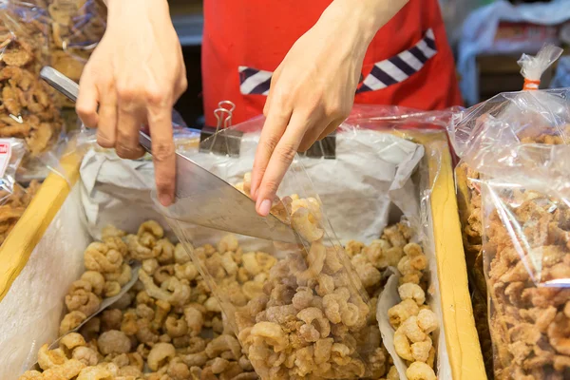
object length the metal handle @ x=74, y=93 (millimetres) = 107
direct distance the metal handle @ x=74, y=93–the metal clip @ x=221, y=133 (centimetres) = 19
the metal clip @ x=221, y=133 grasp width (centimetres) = 4
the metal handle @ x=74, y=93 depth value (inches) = 25
